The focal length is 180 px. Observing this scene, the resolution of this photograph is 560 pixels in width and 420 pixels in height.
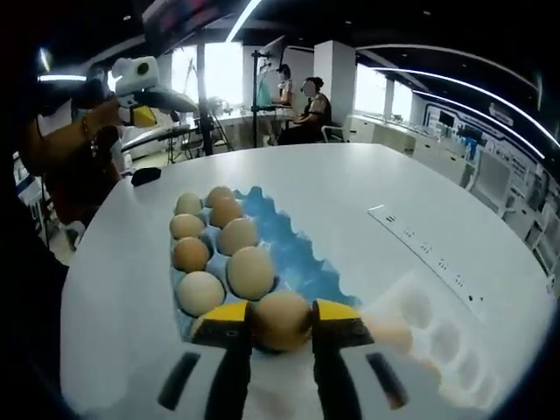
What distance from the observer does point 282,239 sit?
20.7cm

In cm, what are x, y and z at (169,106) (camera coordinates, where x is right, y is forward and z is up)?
(-18.9, 22.3, 18.2)

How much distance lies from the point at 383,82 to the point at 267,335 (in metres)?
6.658

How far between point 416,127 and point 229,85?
5223 millimetres

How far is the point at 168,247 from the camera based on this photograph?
0.216m

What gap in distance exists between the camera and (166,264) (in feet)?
0.627

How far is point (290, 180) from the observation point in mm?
386

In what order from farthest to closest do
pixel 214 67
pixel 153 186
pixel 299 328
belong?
pixel 214 67 → pixel 153 186 → pixel 299 328

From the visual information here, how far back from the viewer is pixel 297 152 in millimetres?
567

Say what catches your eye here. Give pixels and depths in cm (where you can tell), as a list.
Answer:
- white tray [442, 346]
- brown egg [280, 324]: 9.1 cm
- blue egg tray [293, 258]: 18.4 cm
- white power strip [429, 261]: 19.9 cm
- white table [350, 188]: 37.0 cm

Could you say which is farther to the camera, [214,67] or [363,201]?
[214,67]

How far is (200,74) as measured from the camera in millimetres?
518

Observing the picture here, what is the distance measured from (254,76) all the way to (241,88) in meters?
2.617

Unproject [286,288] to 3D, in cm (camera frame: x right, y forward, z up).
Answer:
(0.3, 14.0, -5.9)

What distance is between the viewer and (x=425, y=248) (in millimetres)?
221

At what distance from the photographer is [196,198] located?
0.242 metres

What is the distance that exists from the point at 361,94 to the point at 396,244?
5601mm

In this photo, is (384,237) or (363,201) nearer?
(384,237)
